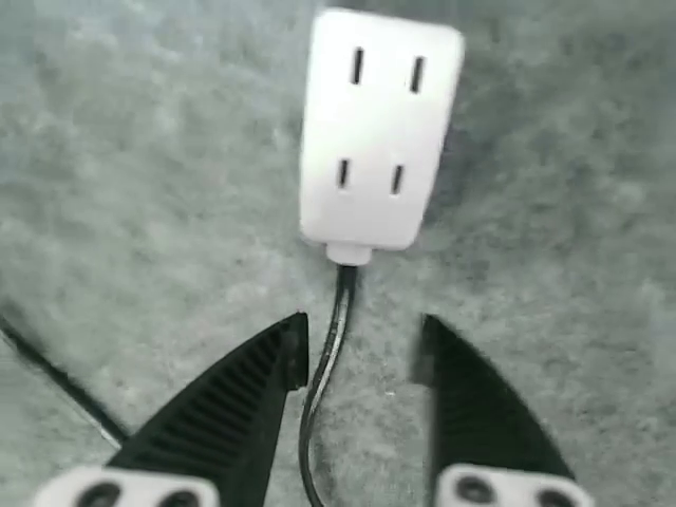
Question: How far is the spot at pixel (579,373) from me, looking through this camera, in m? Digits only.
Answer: 0.147

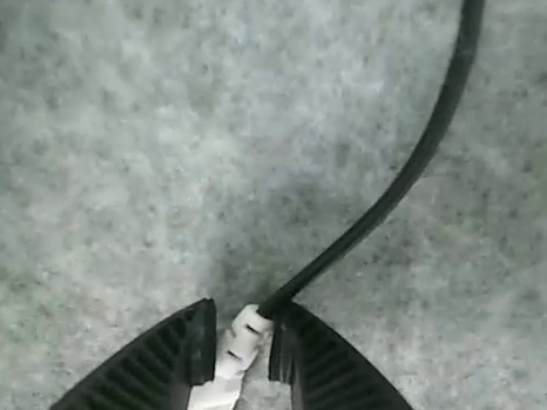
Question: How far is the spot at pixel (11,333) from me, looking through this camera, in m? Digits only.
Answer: 0.126

